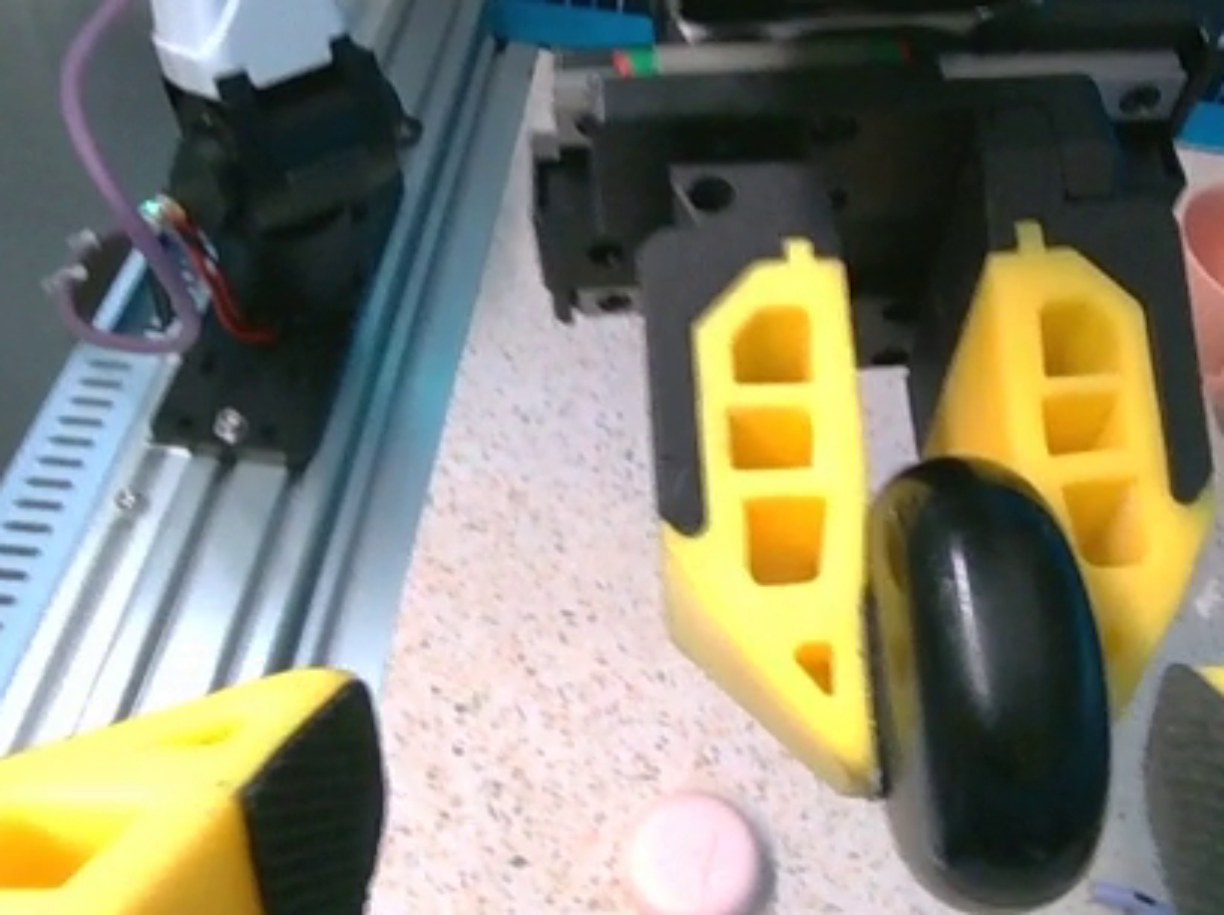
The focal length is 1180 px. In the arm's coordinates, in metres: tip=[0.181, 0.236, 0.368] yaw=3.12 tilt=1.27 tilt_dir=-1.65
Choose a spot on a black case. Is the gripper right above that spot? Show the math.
Black case: at (989, 677)
Going straight down, the gripper lands: below the image
Error right in the image ≈ 0.026 m
Error up in the image ≈ 0.014 m
Image right, in the arm's axes = (cos(yaw), sin(yaw)) = (cos(3.12), sin(3.12)) = (-1.000, 0.022)
Image up, in the arm's axes = (-sin(yaw), cos(yaw)) = (-0.022, -1.000)
Move = error right · image right + error up · image up = 0.026 · (-1.000, 0.022) + 0.014 · (-0.022, -1.000) = (-0.026, -0.013) m
Goal = tip + move = (0.181, 0.236) + (-0.026, -0.013) = (0.155, 0.223) m
Distance to move = √((-0.026)² + (-0.013)²) = 0.029 m
Lined up (within 0.02 m)? 0.029 ≥ 0.02, so no
